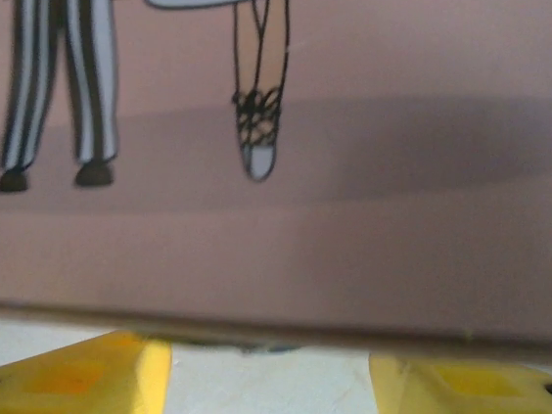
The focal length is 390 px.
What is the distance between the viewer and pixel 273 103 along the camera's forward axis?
4.5 centimetres

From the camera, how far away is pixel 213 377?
134 millimetres

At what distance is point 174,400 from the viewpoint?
0.452 ft

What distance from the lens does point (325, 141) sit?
0.043m

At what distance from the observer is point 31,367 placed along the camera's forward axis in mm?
63

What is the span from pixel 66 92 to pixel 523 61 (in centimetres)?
5.6

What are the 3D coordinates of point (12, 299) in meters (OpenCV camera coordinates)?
(-0.038, 0.013, 0.053)

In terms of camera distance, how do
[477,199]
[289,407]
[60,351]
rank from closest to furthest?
[477,199]
[60,351]
[289,407]

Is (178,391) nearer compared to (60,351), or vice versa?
(60,351)

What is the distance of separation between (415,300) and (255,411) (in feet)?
0.363

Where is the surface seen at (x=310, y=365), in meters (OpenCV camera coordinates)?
(0.011, 0.051, 0.125)

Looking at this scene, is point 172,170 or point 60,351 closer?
point 172,170

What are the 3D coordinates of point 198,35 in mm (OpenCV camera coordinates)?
(-10, -22, 48)

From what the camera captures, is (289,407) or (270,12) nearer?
(270,12)

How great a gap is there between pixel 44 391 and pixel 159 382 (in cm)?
2.4

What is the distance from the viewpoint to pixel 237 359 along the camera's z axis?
0.434 ft

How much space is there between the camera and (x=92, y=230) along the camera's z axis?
1.99 inches

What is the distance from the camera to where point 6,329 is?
0.163 m

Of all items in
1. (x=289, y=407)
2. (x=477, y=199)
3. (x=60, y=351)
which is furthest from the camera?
(x=289, y=407)

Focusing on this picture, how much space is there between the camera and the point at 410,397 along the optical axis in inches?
2.76

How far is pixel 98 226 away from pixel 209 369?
101 millimetres

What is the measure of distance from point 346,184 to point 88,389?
0.174 feet
